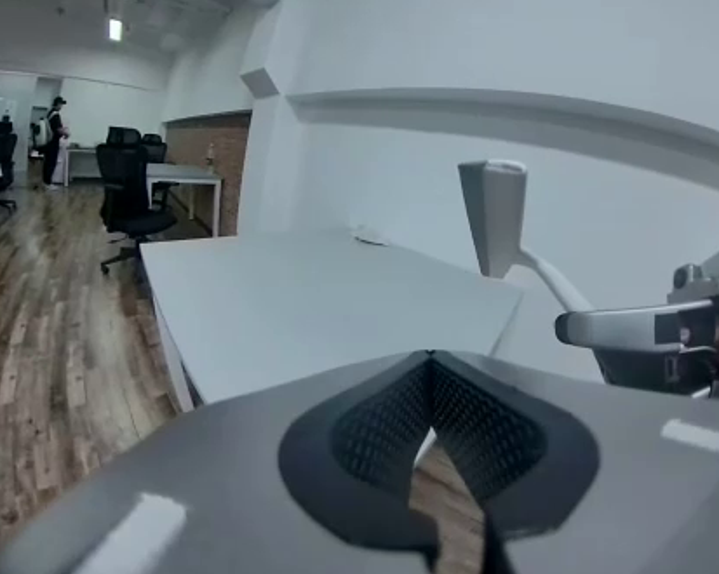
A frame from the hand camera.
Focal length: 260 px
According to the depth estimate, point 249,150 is 1847 mm from the camera.
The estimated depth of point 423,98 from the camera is 996 mm.
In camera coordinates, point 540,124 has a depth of 720 mm.
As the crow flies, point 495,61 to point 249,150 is 1804 mm.
